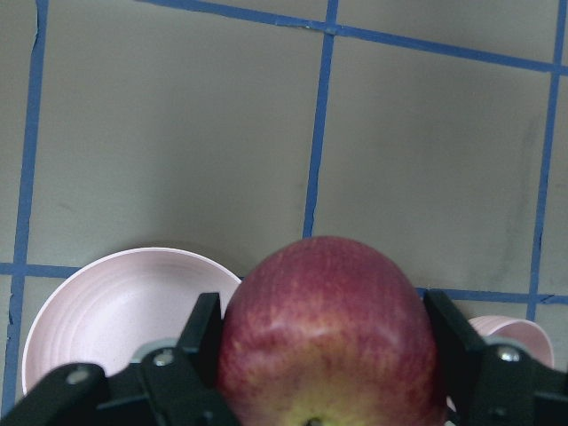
Between point column 256, row 388 and point column 47, row 153, the more distant from the lens is point column 47, row 153.
Point column 27, row 53 is at a depth of 338 mm.
The scene depth at point column 215, row 38 is 362 mm.
Measured from the camera, point column 382, row 111 is 391 mm away.
The distance from the camera to point column 137, row 330 is 357 mm.
Point column 173, row 347 appears at a camera distance of 112 mm.
